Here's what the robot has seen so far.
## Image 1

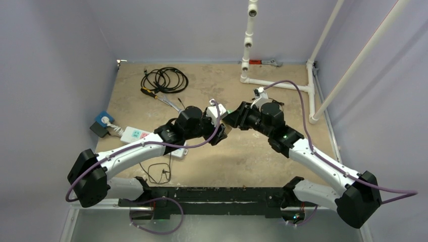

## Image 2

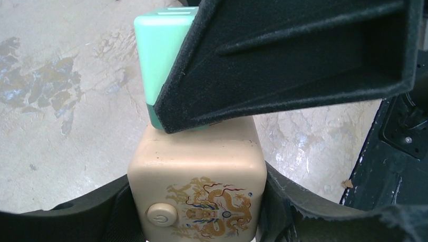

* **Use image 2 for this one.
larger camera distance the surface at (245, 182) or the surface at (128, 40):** The surface at (128, 40)
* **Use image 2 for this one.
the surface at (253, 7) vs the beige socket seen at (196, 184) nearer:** The surface at (253, 7)
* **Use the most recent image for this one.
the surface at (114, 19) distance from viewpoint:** 14.0 in
